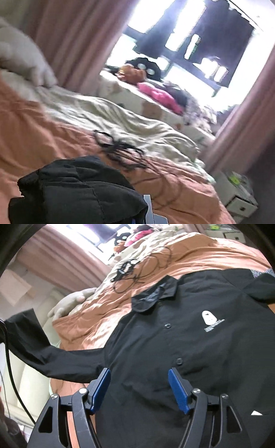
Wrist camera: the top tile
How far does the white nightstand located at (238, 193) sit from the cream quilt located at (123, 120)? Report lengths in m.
1.16
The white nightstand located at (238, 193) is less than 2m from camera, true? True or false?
True.
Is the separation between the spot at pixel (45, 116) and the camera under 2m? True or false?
True.
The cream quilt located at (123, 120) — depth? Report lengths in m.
1.09
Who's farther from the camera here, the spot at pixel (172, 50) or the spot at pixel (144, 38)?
spot at pixel (172, 50)
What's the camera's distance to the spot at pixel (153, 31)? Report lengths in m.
1.58
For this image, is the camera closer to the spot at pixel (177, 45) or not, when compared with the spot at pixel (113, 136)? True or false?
False.
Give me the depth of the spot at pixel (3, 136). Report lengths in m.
0.48
